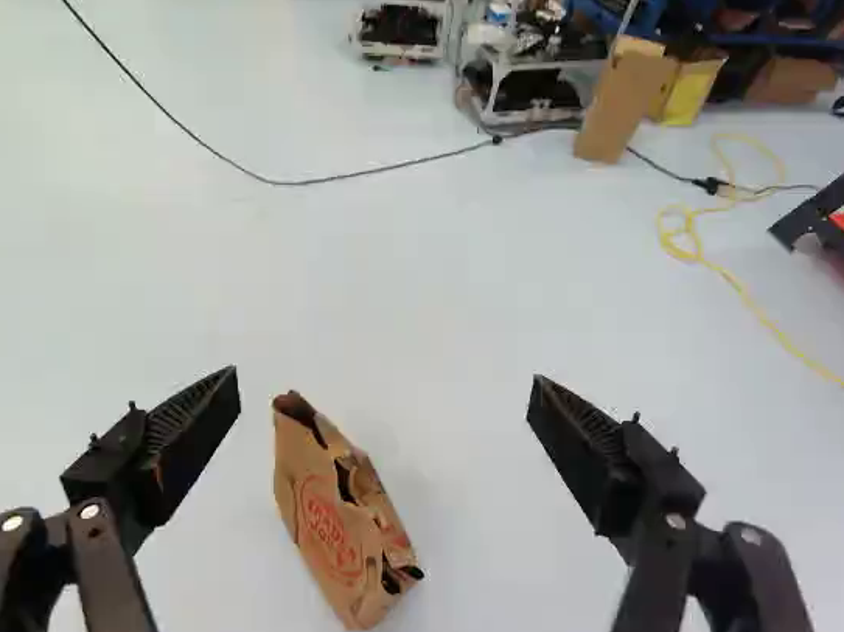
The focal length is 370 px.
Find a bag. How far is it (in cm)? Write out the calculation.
Location: (345, 530)
Edge pixels: (279, 396), (386, 610)
Apparent size = √((386 - 279)² + (610 - 396)²) = 239 px
Physical size ≈ 39.6 cm
Distance from the camera = focal length · physical size / apparent size = 370 · 39.6 / 239 = 61.3 cm
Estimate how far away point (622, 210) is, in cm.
147.4
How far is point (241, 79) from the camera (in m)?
2.100
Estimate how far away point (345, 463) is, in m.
0.609
